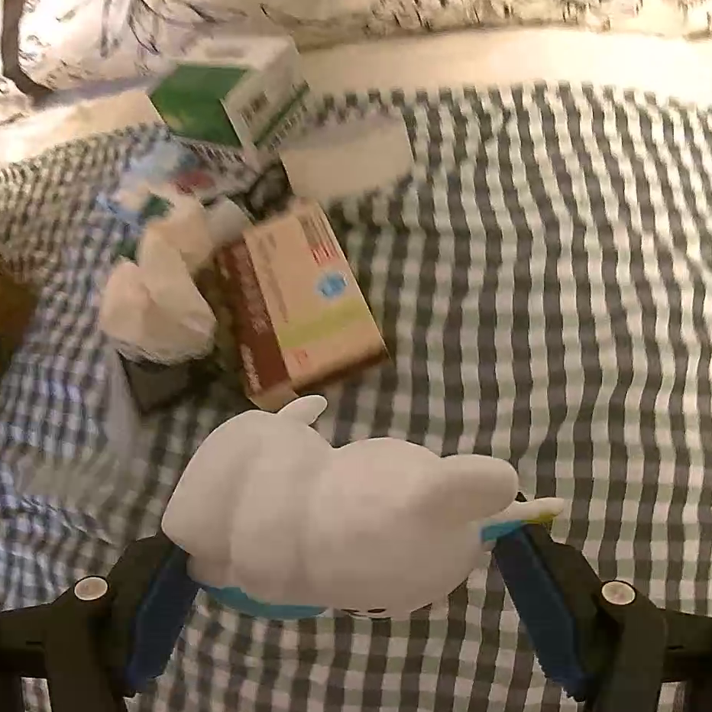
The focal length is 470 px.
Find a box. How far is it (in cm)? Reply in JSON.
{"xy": [299, 312], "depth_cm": 24.4}
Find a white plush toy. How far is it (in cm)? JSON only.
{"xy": [289, 526], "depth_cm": 8.8}
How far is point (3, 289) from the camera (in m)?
0.30
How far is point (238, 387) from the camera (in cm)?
25.9
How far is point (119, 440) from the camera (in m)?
0.27
